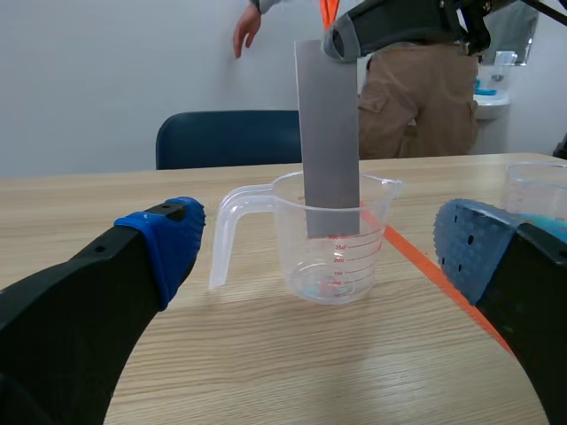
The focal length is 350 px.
- Which one's nearer, the spot at [242, 112] or the spot at [322, 123]? Tell me briefly.
- Closer: the spot at [322, 123]
- Which one's nearer, the spot at [314, 173] or the spot at [173, 163]? Tell me briefly.
- Closer: the spot at [314, 173]
- Which one's nearer, the spot at [225, 118] or the spot at [226, 74]? Tell me briefly.
- Closer: the spot at [225, 118]
- How much is the distance from the spot at [226, 74] to the spot at [242, 112]? Tell me briefly.
- Best guess: 33.9 cm.
- How far is the spot at [317, 114] from where the picture was taken? Answer in a sentence.
- It's 23.1 cm away.
- Measure how far the spot at [173, 163] and the spot at [317, 114] are from each other. Tell me briefly.
- About 54.1 cm.
